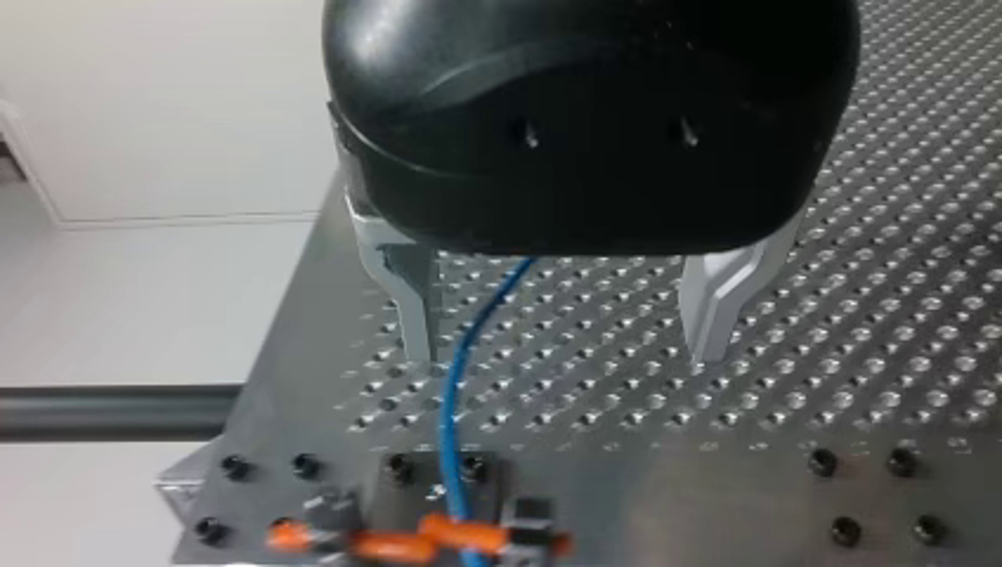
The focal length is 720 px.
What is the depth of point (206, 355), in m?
1.34
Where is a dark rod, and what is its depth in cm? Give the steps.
Pixel: (86, 414)
Edges: (120, 386), (120, 440)
Size in pixels = 440 − 386 = 54 px
Real size ≈ 2.9 cm
Distance from the camera = focal length × real size / size in pixels = 720 × 2.9 / 54 = 38.7 cm
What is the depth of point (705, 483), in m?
0.29
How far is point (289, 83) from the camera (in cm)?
141.8
